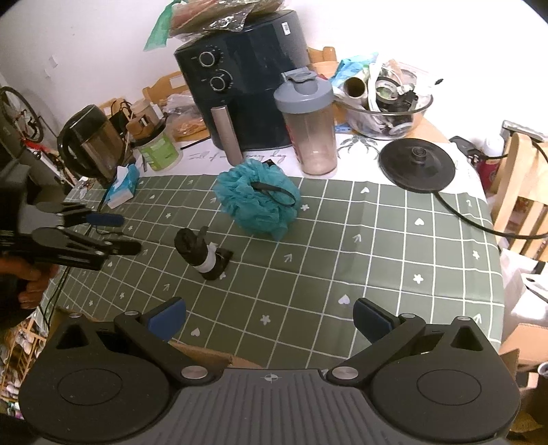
Prompt: Let me know the depth of the spot at pixel (458, 137). A rough figure will do. Say it as you would aloud.
Response: fifty-two centimetres

Prompt: 90 centimetres: is the spot at pixel (372, 105) farther than that from the camera?
Response: no

Prompt: From the spot at pixel (215, 359), how far is the spot at pixel (335, 412)? A rough figure will do. Say it as you would aloud.
Response: twelve centimetres

